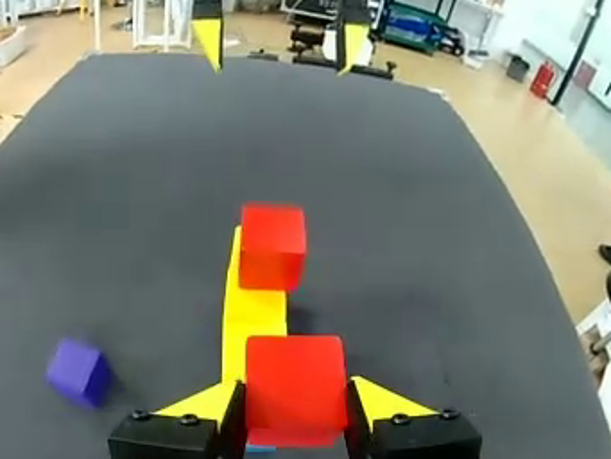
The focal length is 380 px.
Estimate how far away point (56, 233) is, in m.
0.288
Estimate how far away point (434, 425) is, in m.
0.072
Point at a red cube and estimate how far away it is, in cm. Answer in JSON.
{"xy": [271, 259], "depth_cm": 17.1}
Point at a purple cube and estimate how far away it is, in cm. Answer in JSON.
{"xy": [79, 375], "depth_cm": 18.9}
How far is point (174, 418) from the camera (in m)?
0.074
